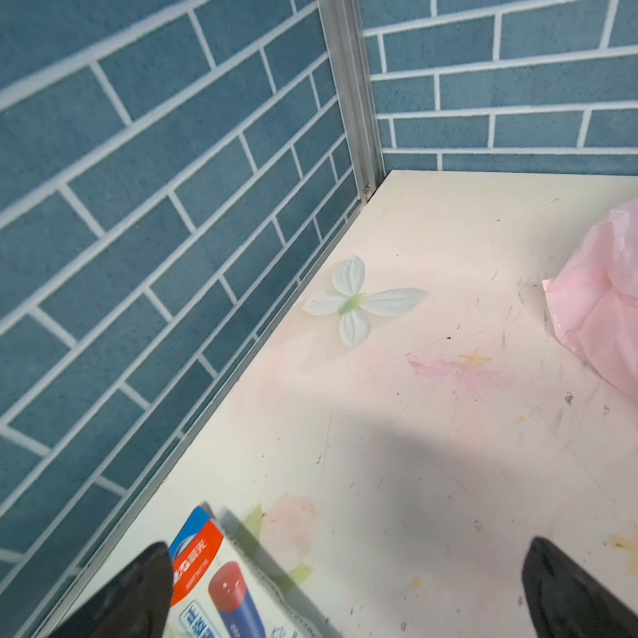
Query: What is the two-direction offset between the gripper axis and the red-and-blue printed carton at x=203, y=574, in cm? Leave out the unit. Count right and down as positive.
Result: (-8.7, 12.6)
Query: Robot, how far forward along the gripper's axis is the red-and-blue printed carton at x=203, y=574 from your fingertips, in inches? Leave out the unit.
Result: 2.8
